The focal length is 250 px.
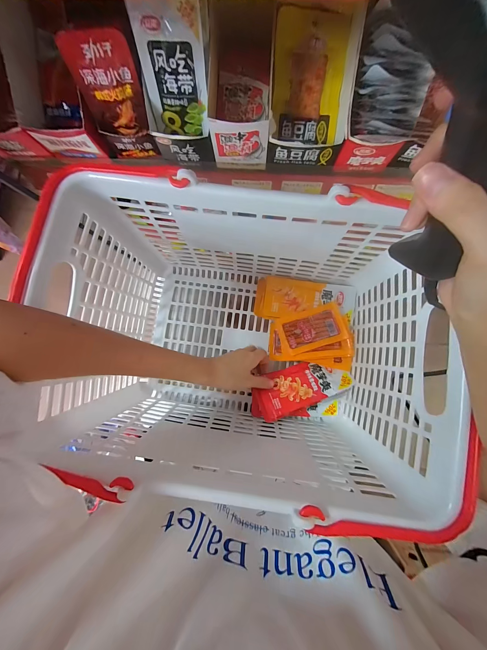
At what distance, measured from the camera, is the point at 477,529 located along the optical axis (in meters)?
0.229

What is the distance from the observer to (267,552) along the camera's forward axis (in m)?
0.247

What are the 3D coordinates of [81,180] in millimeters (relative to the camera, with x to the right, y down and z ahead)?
(-174, -154, 263)

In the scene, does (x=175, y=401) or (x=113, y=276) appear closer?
(x=113, y=276)

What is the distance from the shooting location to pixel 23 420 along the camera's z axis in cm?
20.3

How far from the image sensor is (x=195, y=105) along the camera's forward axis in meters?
0.294

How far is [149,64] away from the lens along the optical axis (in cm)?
26.6

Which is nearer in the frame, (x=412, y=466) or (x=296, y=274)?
(x=412, y=466)

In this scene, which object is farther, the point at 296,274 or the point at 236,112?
the point at 296,274

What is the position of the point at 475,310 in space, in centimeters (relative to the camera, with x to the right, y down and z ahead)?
(14.1, -0.9, 15.0)

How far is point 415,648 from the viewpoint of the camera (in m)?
0.177

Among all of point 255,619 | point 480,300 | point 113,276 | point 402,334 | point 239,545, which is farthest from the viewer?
point 113,276

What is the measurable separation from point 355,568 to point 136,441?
0.820 ft

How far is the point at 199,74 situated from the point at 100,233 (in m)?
0.214

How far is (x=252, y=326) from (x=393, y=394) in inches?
9.46

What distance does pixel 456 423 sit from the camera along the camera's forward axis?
0.228m

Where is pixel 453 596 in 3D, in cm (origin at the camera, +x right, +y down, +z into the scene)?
(17.0, 22.0, 20.3)

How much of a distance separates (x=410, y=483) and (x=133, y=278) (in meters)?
0.443

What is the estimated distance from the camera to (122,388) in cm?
40.0

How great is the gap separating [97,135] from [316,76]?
288 mm

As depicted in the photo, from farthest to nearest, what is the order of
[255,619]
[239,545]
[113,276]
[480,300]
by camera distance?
[113,276]
[239,545]
[255,619]
[480,300]

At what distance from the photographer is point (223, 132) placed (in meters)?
0.288

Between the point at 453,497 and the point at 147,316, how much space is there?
1.509ft
